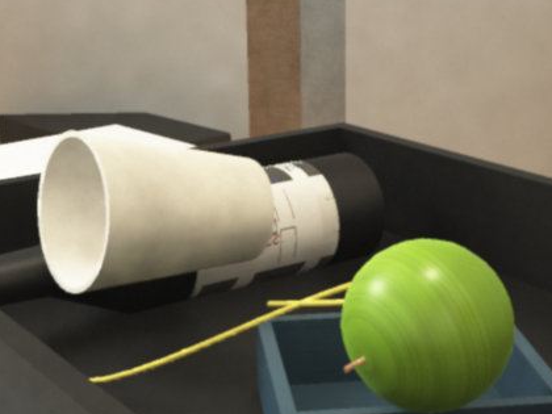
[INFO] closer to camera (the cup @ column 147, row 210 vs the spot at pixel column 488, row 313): The spot at pixel column 488, row 313
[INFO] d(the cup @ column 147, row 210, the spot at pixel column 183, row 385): 10cm
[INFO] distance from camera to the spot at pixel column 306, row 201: 77cm
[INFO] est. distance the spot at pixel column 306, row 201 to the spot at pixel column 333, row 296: 6cm
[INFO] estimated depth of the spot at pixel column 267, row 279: 78cm
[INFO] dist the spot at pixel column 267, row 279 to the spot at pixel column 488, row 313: 32cm
